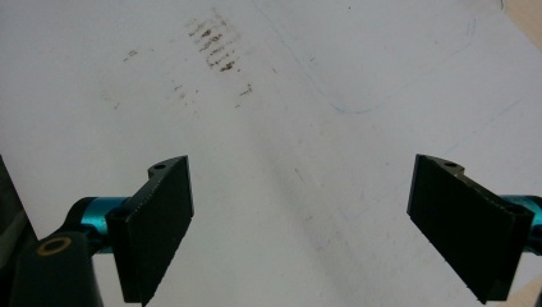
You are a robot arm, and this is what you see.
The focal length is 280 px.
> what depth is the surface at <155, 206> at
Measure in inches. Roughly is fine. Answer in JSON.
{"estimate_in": 3}
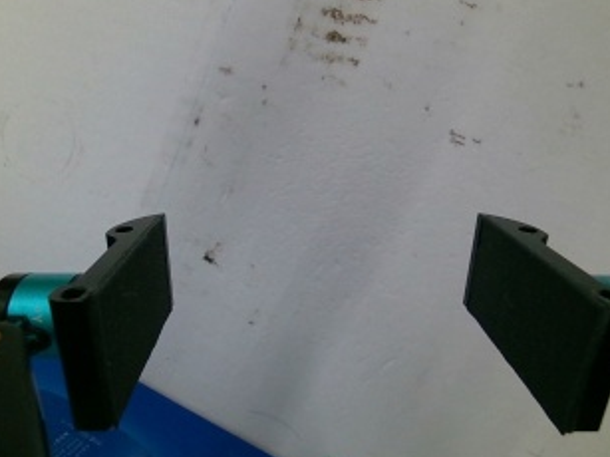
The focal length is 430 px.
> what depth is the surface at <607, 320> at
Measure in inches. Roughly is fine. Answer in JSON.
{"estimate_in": 3}
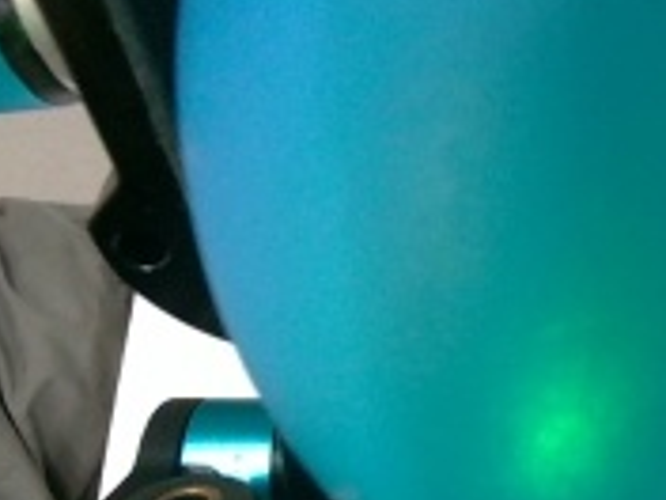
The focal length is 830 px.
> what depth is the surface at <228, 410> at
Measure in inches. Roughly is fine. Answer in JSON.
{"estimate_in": 4}
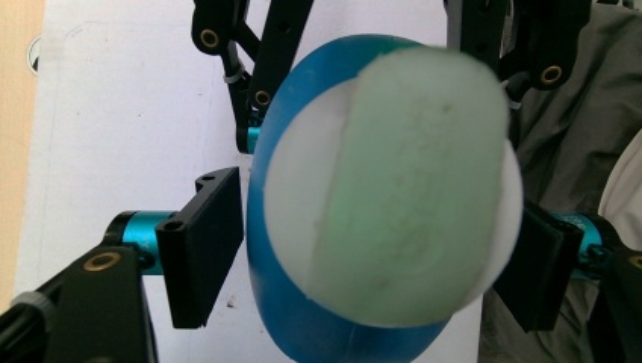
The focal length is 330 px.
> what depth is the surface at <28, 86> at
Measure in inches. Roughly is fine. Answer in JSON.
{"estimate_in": 15}
